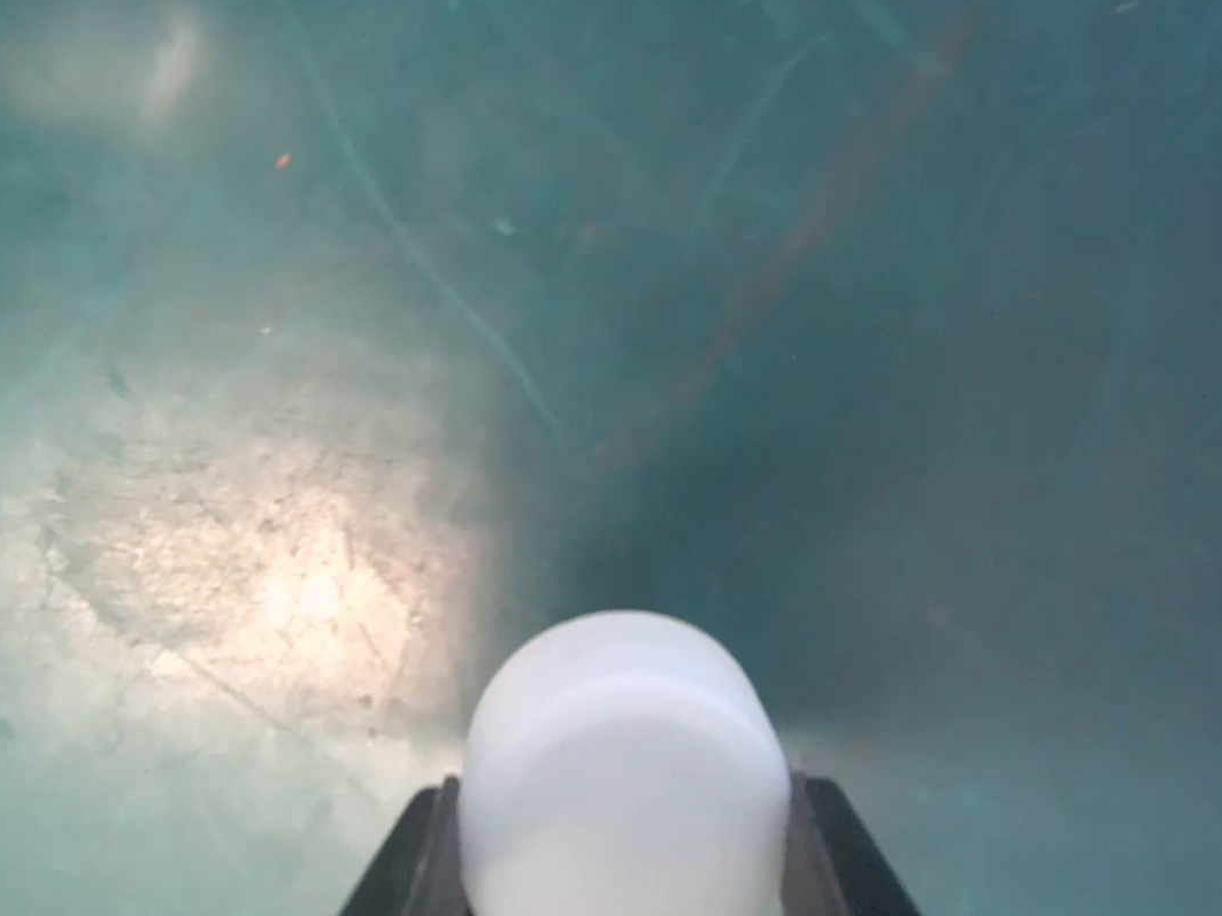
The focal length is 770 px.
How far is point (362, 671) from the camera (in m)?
0.130
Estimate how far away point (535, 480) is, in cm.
12.8
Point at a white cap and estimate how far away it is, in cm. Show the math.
Position in the image: (622, 794)
Edges: (461, 786), (785, 827)
Span in pixels = sqrt((785 - 461)^2 + (827 - 786)^2) = 327 px
Physical span ≈ 3.7 cm
Depth = focal length * physical span / span in pixels = 770 * 3.7 / 327 = 8.7 cm
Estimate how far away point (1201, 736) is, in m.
0.138
